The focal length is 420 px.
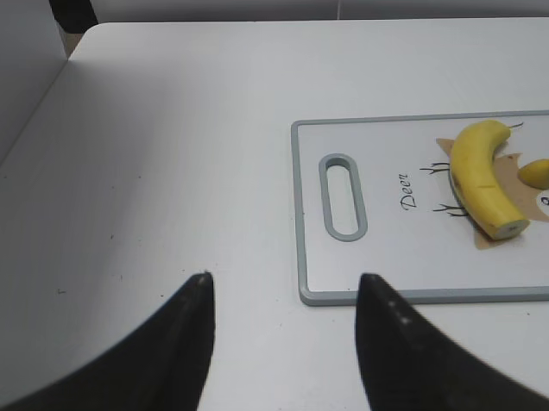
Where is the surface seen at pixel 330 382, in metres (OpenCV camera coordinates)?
(0.041, 0.131, 0.320)

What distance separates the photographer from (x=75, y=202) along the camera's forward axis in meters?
0.427

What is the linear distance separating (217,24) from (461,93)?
1.189 ft

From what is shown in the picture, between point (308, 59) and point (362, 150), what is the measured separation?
193 mm

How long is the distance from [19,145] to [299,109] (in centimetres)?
32.0

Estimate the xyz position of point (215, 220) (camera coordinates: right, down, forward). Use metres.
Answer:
(-0.057, 0.014, 0.412)

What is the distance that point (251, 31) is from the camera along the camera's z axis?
24.55 inches

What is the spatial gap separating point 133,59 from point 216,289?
375 millimetres

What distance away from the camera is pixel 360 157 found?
0.451m

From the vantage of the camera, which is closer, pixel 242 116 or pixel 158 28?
pixel 242 116

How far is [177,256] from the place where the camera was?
1.272ft

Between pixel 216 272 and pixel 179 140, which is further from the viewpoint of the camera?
pixel 179 140

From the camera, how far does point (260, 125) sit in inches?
19.52

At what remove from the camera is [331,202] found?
41.8 centimetres

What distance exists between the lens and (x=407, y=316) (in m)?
0.092

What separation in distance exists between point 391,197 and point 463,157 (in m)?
0.080

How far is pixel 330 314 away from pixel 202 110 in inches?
11.56

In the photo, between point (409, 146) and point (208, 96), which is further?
point (208, 96)

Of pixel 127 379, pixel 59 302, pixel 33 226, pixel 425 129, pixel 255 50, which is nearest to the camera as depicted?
pixel 127 379

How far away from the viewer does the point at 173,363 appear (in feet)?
0.273

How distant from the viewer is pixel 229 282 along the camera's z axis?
371mm

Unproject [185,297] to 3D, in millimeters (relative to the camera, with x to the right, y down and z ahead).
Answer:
(-21, 22, 101)

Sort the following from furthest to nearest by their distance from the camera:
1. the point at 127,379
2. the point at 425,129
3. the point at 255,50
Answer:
1. the point at 255,50
2. the point at 425,129
3. the point at 127,379
